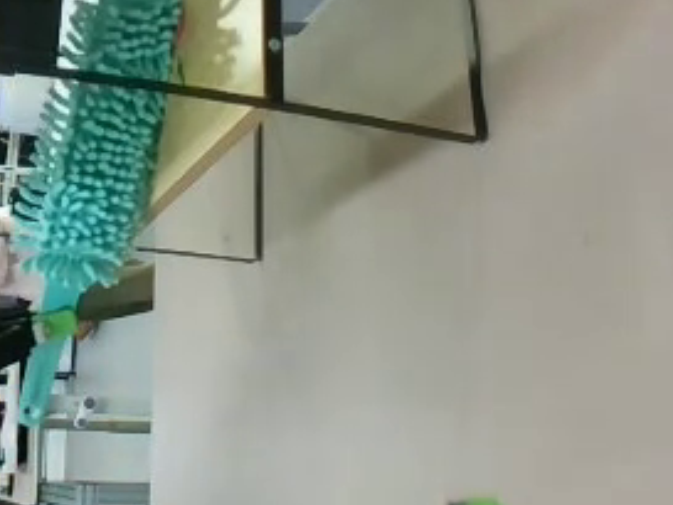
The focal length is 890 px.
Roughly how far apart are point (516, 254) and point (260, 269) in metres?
0.427

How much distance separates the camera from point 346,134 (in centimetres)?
77.9

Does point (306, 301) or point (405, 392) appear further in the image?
point (306, 301)

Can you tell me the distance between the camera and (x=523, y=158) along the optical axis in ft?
1.828

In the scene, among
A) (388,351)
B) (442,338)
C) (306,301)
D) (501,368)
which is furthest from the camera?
(306,301)

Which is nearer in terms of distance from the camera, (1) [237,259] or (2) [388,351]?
(2) [388,351]

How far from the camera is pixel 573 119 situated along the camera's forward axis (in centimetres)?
51.7

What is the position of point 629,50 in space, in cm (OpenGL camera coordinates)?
(16.7, 11.2, -47.5)

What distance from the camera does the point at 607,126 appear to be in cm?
48.8

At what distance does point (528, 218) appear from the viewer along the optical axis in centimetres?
54.9

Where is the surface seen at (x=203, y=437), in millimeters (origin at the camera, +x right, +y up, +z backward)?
(-158, -225, -1055)

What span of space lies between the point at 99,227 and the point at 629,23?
44.9 centimetres

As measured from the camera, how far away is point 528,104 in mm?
556

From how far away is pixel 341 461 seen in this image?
0.735 meters

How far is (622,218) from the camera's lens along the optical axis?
0.474 m

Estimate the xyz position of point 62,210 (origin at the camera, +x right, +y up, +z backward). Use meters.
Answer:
(-0.225, 0.035, -0.708)

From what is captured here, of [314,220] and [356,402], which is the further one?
[314,220]

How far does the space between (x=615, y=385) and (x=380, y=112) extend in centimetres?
33.8

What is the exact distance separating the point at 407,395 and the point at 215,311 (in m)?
0.446

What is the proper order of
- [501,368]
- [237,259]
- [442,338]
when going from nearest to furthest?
[501,368] < [442,338] < [237,259]

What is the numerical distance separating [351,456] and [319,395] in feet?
0.265

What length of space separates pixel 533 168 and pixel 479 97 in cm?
8.1

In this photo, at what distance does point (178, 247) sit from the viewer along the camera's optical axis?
3.924ft
